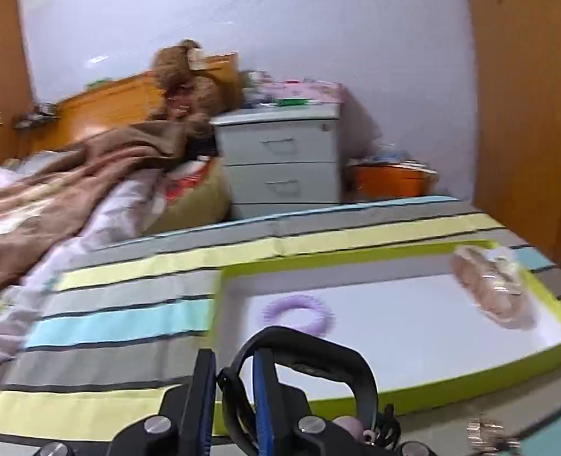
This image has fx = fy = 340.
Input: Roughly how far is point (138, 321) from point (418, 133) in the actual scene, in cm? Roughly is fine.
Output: About 143 cm, straight-line.
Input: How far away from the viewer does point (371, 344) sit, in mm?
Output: Its depth is about 234 mm.
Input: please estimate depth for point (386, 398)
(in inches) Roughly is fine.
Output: Close to 6 in.
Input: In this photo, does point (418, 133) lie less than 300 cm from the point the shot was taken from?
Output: yes
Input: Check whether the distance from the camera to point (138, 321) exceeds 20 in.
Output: no
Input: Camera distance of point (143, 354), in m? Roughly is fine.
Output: 0.24 m.
